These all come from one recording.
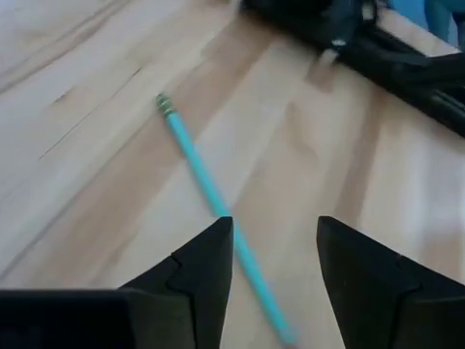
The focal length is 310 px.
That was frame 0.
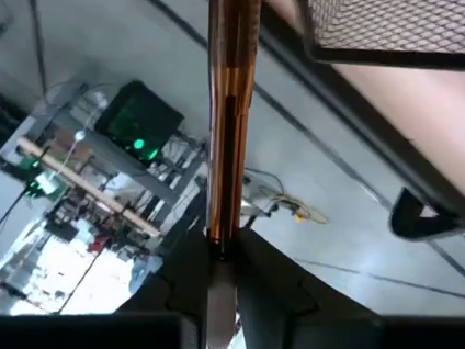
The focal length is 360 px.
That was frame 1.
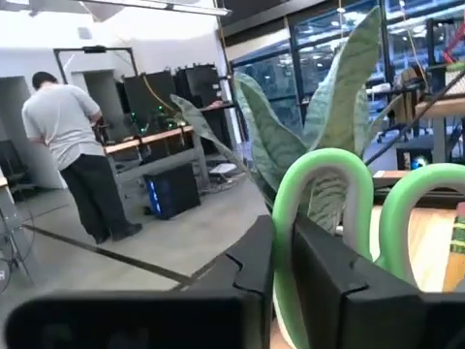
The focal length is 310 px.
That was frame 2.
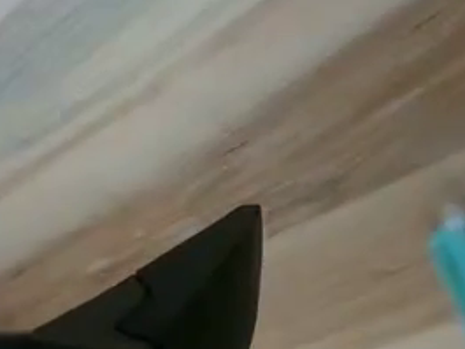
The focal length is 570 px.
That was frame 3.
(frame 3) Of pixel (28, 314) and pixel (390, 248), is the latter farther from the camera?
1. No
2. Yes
1. No
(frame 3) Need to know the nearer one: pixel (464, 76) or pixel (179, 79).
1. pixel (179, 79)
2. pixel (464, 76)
2. pixel (464, 76)
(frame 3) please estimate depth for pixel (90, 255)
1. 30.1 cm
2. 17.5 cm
2. 17.5 cm
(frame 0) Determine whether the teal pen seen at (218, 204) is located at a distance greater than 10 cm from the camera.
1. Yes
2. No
1. Yes
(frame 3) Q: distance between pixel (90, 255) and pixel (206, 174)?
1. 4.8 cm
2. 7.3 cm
1. 4.8 cm
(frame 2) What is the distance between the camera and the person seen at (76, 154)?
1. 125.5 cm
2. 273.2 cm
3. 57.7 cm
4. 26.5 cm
2. 273.2 cm
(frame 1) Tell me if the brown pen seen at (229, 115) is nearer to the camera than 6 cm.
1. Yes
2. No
2. No
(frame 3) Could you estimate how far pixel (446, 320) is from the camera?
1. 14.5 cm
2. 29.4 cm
1. 14.5 cm
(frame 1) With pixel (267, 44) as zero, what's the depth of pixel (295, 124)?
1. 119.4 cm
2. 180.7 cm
2. 180.7 cm
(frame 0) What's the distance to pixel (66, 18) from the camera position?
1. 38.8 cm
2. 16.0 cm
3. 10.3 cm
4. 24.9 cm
4. 24.9 cm
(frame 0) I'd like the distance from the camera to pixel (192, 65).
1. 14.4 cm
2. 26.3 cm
2. 26.3 cm
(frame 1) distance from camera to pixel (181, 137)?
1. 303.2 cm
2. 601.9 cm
1. 303.2 cm
